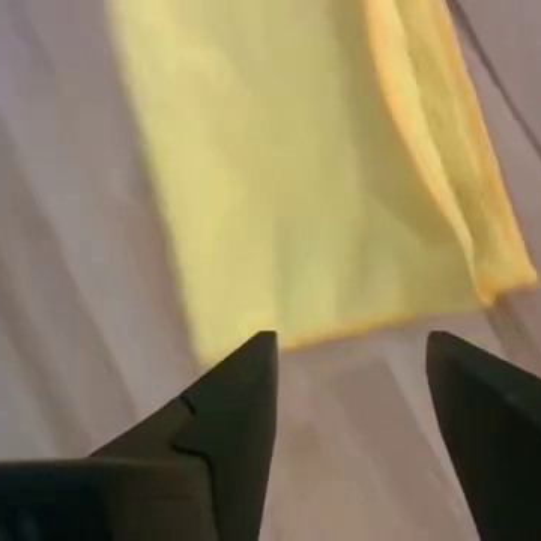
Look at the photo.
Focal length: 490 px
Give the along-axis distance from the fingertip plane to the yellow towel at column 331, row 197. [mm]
102 millimeters
